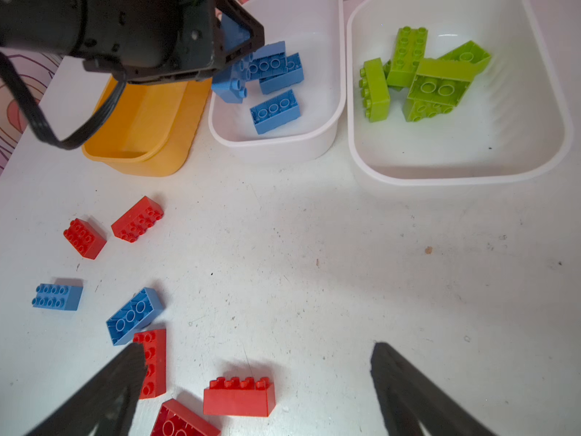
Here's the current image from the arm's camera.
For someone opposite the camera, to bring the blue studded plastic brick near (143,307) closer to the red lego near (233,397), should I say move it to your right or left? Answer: left
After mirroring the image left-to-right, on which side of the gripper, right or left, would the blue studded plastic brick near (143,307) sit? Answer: right
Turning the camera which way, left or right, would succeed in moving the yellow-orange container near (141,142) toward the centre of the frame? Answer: left
